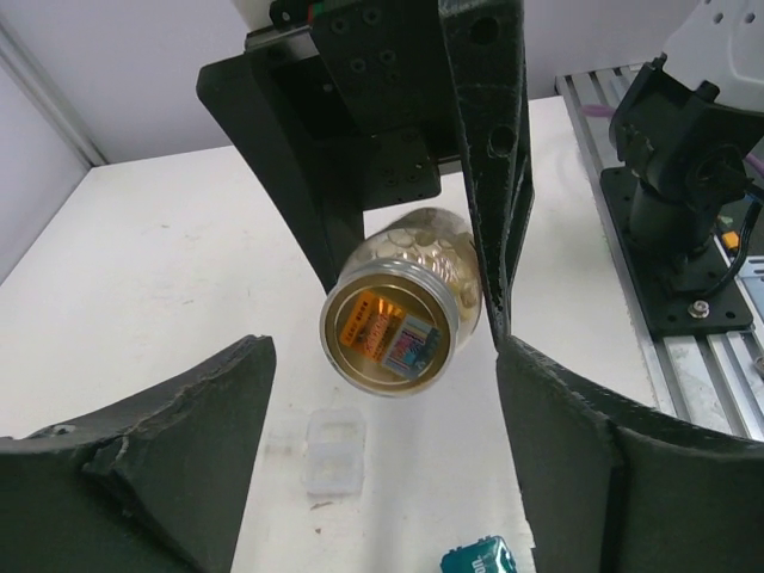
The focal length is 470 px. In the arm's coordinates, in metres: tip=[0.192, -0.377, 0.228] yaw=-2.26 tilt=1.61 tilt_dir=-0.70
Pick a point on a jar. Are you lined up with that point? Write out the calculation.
Jar: pixel (401, 309)
Going straight down, the gripper lands at: (382, 347)
Offset right in the image ≈ 0.011 m
Offset up in the image ≈ -0.004 m
Image right, in the arm's axes = (cos(yaw), sin(yaw)) = (cos(-2.26), sin(-2.26)) = (-0.636, -0.772)
Image up, in the arm's axes = (-sin(yaw), cos(yaw)) = (0.772, -0.636)
Move = offset right · image right + offset up · image up = 0.011 · (-0.636, -0.772) + (-0.004) · (0.772, -0.636) = (-0.010, -0.006) m
Target = tip + move = (0.192, -0.377) + (-0.010, -0.006) = (0.182, -0.383) m
Length of the move = √((-0.010)² + (-0.006)²) = 0.012 m
Lined up (within 0.02 m)? 0.012 < 0.02, so yes
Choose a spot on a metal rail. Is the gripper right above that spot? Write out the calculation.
Metal rail: pixel (707, 379)
Going straight down, the gripper lands at: (382, 347)
Offset right in the image ≈ 0.186 m
Offset up in the image ≈ 0.089 m (as if seen from straight overhead; perspective puts the point's pixel below the landing spot)
Image right, in the arm's axes = (cos(yaw), sin(yaw)) = (cos(-2.26), sin(-2.26)) = (-0.636, -0.772)
Image up, in the arm's axes = (-sin(yaw), cos(yaw)) = (0.772, -0.636)
Move = offset right · image right + offset up · image up = 0.186 · (-0.636, -0.772) + 0.089 · (0.772, -0.636) = (-0.050, -0.200) m
Target = tip + move = (0.192, -0.377) + (-0.050, -0.200) = (0.142, -0.577) m
Length of the move = √((-0.050)² + (-0.200)²) = 0.206 m
Lined up (within 0.02 m)? 0.206 ≥ 0.02, so no
